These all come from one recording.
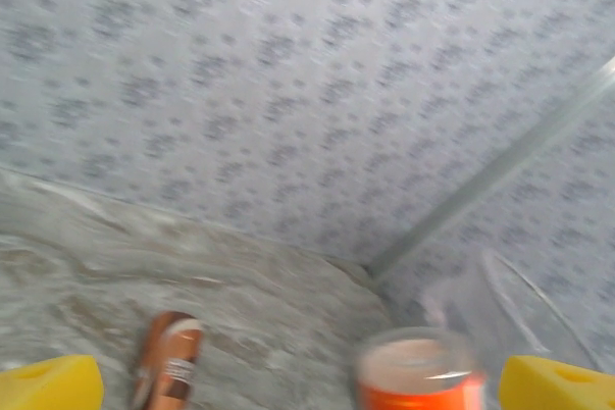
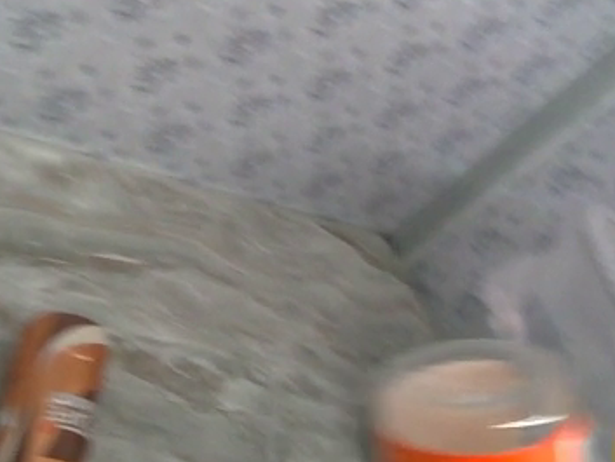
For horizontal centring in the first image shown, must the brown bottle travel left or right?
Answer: right
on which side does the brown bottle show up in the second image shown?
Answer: left
